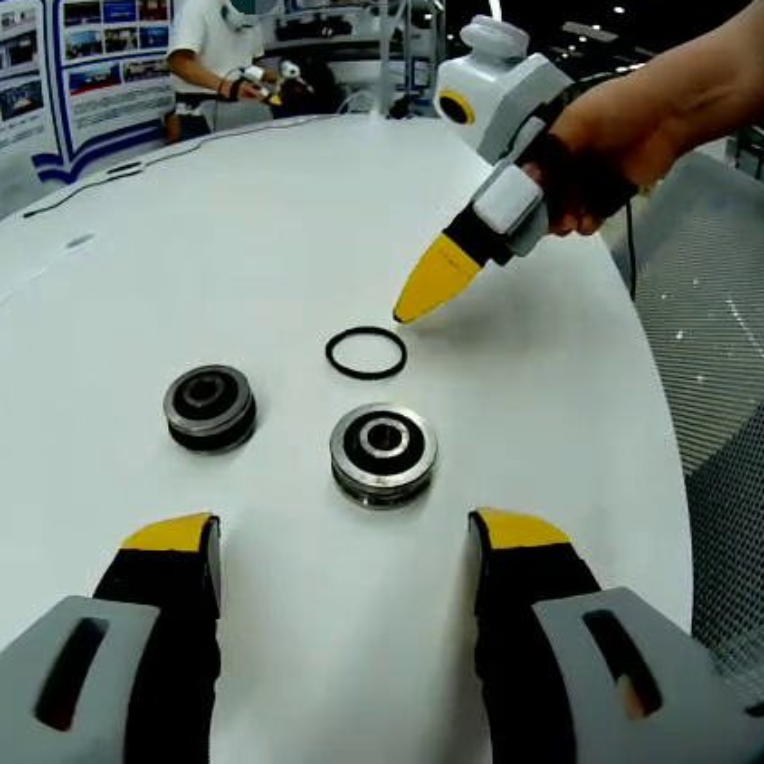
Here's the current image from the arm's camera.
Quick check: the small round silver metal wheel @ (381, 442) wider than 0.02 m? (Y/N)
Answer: Y
